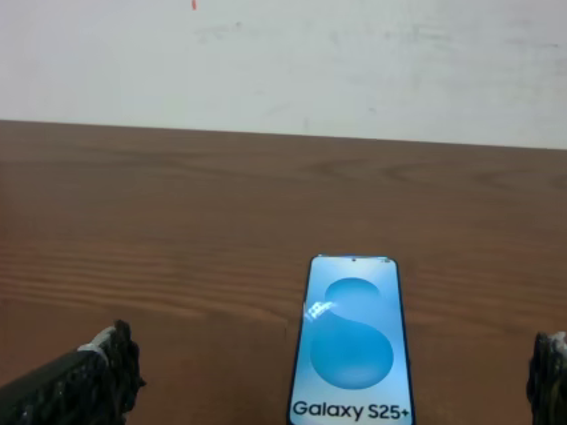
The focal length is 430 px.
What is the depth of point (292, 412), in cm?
25.2
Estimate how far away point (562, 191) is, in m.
0.51
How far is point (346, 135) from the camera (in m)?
0.61
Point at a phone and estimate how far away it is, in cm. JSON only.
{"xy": [350, 388], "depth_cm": 26.5}
